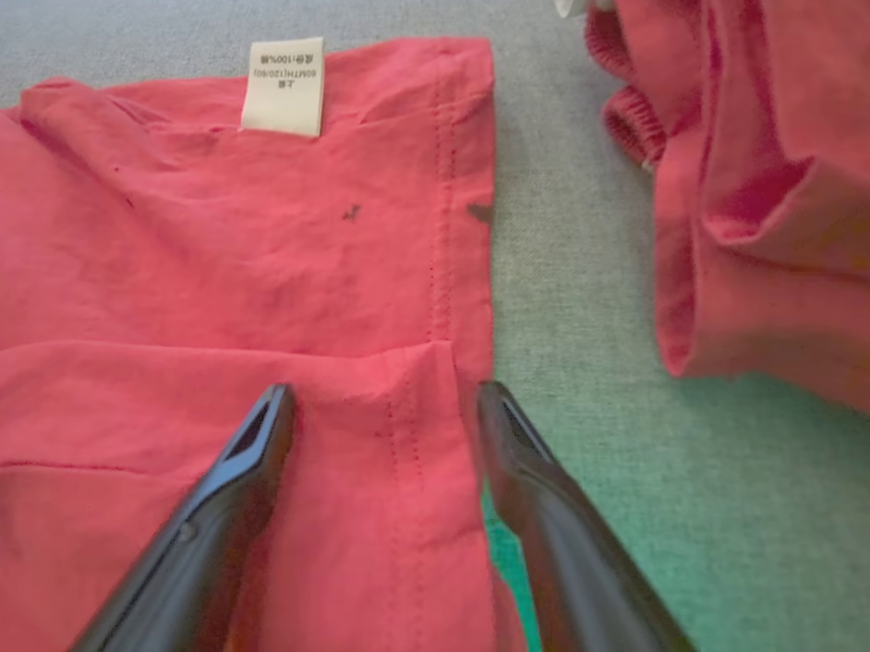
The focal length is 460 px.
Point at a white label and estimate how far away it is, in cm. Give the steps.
Position in the image: (284, 84)
Opposite edges: (248, 81), (323, 87)
Apparent size = √((323 - 248)² + (87 - 81)²) = 75 px
Real size ≈ 2.6 cm
Distance = focal length · real size / apparent size = 460 · 2.6 / 75 = 15.9 cm
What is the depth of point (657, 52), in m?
0.106
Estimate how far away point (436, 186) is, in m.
0.137
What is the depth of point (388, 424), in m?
0.106
